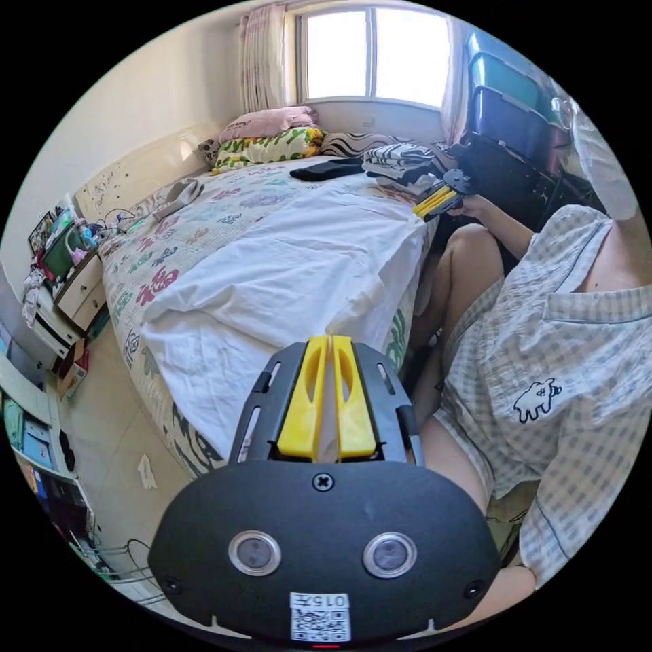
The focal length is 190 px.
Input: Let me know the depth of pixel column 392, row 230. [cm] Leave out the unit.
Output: 35.3
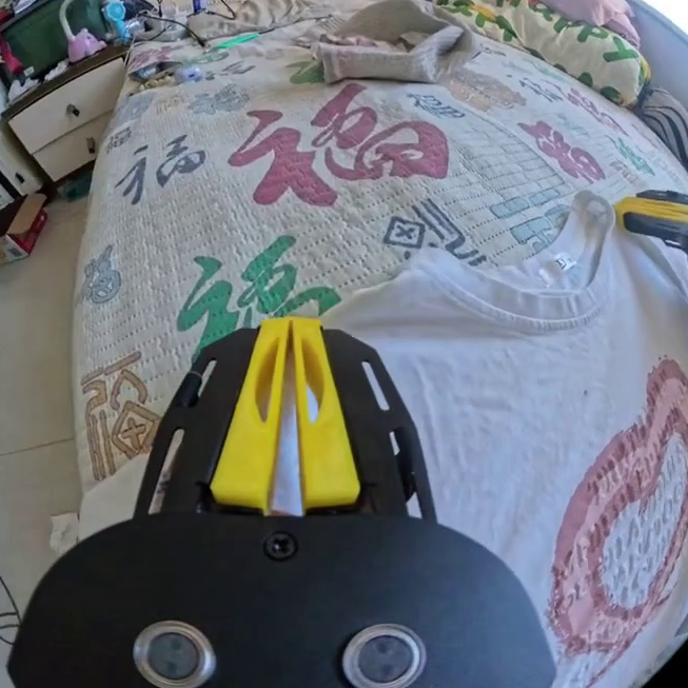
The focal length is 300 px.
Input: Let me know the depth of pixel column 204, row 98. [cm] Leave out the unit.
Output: 29.3
